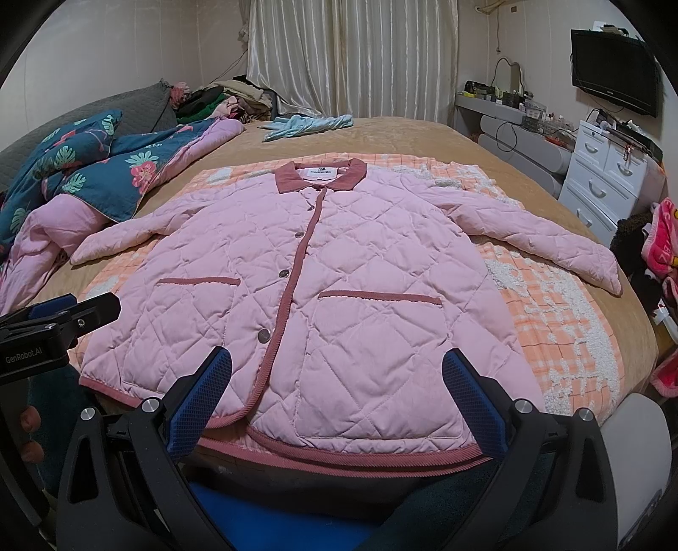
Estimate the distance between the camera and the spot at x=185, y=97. 155.0 cm.
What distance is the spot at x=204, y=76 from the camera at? 199.8 cm.
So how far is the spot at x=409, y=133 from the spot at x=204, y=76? 260.6 cm.
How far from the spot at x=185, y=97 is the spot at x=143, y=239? 202.5 cm.
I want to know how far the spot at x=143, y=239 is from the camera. 46.6 cm.
